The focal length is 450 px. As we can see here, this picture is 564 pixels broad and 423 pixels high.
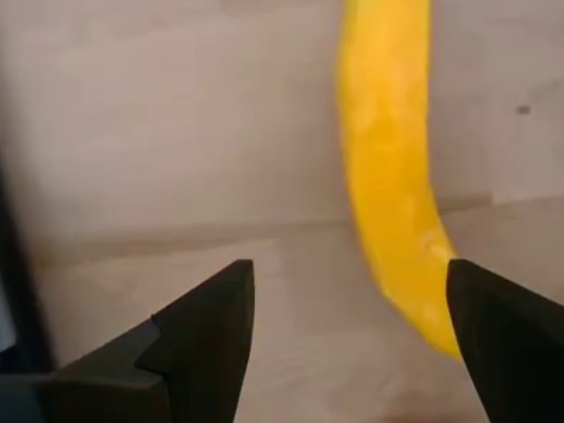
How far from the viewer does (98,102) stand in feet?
0.632

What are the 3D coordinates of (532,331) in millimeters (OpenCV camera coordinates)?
(39, 19, 68)

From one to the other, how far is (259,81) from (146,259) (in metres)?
0.093

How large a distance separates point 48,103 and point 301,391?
0.558 feet

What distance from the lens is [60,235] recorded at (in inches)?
8.21

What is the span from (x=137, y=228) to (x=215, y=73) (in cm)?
7.6

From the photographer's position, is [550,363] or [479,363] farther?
[479,363]

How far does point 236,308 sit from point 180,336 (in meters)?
0.020

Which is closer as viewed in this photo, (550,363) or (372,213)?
(550,363)

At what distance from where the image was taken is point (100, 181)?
200mm

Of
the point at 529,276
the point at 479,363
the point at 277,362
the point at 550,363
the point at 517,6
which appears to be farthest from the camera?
the point at 277,362

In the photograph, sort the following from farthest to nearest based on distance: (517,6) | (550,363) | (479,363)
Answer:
(517,6)
(479,363)
(550,363)

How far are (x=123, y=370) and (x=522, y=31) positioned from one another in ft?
0.592

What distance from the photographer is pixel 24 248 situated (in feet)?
0.695

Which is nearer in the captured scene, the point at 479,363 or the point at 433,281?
the point at 479,363

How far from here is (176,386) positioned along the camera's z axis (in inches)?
2.44

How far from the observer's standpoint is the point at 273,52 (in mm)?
180

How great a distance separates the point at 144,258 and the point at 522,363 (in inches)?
6.62

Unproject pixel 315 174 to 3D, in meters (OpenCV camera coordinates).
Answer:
(0.014, -0.015, 0.189)

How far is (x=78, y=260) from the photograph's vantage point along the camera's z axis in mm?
210

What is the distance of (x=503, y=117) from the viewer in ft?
0.572

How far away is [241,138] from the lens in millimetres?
189

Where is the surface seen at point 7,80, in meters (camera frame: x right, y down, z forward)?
(-0.116, -0.056, 0.195)
